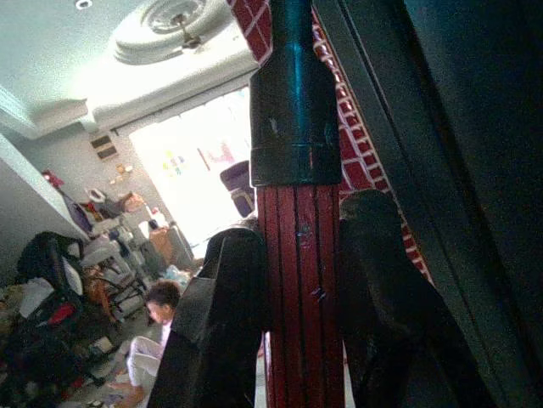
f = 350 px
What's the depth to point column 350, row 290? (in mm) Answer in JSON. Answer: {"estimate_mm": 76}
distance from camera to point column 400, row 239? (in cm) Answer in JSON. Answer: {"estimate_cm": 8.2}
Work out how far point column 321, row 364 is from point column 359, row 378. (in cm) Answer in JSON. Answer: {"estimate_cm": 1.5}
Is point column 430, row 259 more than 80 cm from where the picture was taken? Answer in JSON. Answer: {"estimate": false}
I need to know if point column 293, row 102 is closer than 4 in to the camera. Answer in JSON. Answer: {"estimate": true}
